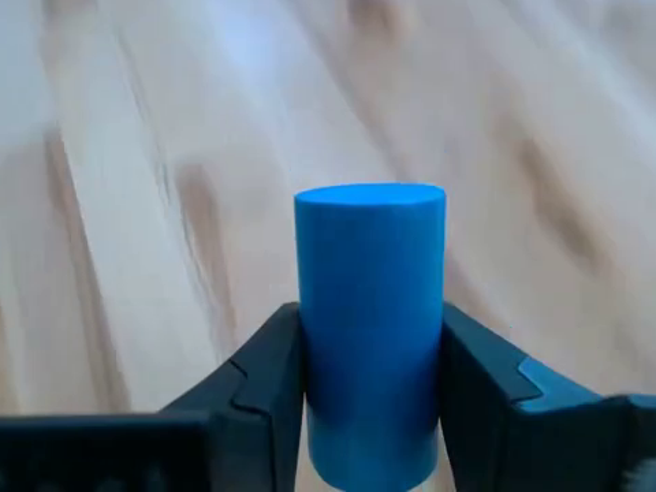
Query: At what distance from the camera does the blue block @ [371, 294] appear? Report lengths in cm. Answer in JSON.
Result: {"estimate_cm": 8.1}
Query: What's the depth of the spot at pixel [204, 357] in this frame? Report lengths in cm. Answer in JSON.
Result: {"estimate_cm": 16.1}
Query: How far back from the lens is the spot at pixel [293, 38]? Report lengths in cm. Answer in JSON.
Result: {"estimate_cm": 20.0}
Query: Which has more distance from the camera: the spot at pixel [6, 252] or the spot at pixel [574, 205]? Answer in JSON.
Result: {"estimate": "spot at pixel [6, 252]"}
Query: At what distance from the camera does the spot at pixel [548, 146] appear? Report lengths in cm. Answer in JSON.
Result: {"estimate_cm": 16.4}
